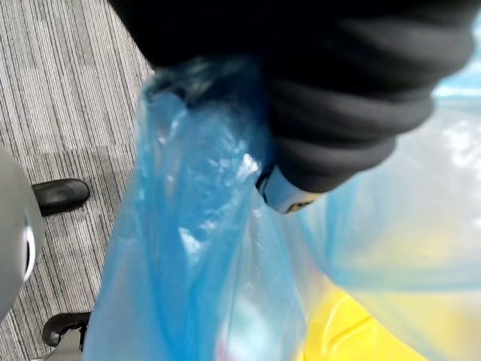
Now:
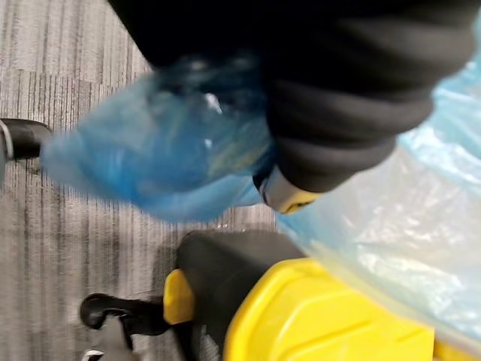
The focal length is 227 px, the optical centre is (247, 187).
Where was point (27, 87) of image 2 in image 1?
[55, 166]
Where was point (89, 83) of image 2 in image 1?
[105, 146]
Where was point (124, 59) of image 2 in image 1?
[127, 115]
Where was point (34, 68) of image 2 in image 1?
[54, 147]
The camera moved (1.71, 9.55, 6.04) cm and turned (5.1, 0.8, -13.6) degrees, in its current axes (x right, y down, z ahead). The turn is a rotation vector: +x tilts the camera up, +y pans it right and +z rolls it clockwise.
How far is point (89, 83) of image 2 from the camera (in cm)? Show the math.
In image 1: (105, 146)
Lens distortion: small
Corrected for the turn = (105, 146) rotated by (-5.1, -0.8, 13.6) degrees = (114, 134)
Parallax in y = 134 - 83 = 51 px
Pixels from centre = 134 - 187 = -53 px
Depth = (focal length × move down - pixels from centre × move ahead) / parallax = (227 × 9.55 - (-53) × 6.04) / 51 = (2167.85 - (-320.12)) / 51 = 2487.97 / 51 = 48.8 cm
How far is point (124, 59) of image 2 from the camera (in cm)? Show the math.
In image 1: (127, 115)
Lens distortion: small
Corrected for the turn = (127, 115) rotated by (-5.1, -0.8, 13.6) degrees = (144, 110)
Parallax in y = 110 - 59 = 51 px
Pixels from centre = 110 - 187 = -77 px
Depth = (focal length × move down - pixels from centre × move ahead) / parallax = (227 × 9.55 - (-77) × 6.04) / 51 = (2167.85 - (-465.08)) / 51 = 2632.93 / 51 = 51.6 cm
